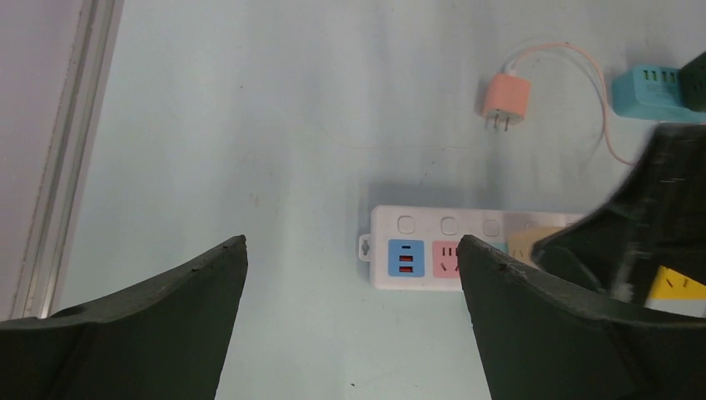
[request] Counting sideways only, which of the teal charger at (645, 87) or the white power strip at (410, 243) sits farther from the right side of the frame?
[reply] the white power strip
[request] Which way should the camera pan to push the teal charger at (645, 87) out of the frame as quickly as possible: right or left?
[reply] left
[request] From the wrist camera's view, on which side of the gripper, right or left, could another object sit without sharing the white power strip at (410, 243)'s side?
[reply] left
